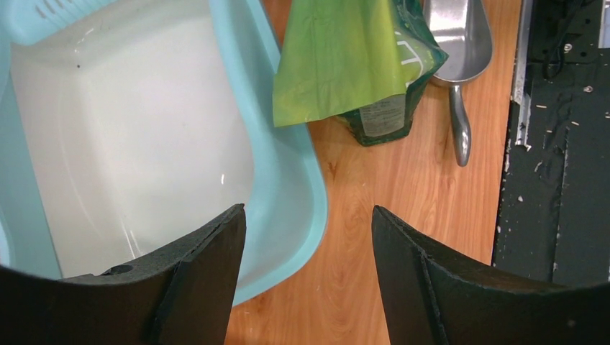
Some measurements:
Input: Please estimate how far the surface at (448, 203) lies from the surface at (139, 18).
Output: About 51.3 centimetres.
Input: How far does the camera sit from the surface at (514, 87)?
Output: About 37.8 centimetres.
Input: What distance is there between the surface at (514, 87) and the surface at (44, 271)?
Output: About 58.7 centimetres.
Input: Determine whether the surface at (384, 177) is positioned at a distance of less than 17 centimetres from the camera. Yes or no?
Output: No.
